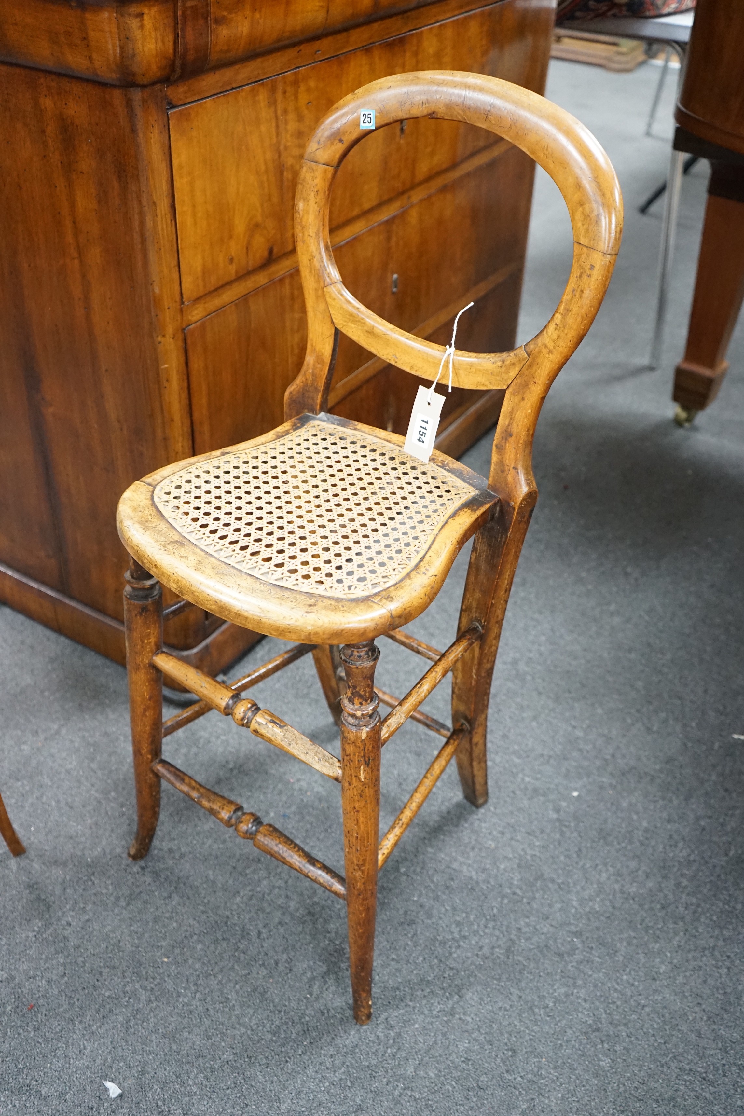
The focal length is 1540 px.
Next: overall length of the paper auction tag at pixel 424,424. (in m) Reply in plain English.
Tip to tip, the paper auction tag at pixel 424,424 measures about 0.061 meters.
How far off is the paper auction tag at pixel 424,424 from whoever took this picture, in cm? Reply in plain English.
The z-distance from the camera to the paper auction tag at pixel 424,424 is 129.9 centimeters.
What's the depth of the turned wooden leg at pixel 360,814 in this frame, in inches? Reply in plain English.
Looking through the camera, the turned wooden leg at pixel 360,814 is about 48.6 inches away.
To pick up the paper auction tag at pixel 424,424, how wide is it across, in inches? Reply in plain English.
For the paper auction tag at pixel 424,424, the width is 0.9 inches.
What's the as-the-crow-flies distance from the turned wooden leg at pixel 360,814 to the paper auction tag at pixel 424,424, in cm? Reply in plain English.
The turned wooden leg at pixel 360,814 and the paper auction tag at pixel 424,424 sit about 32.9 centimeters from each other.
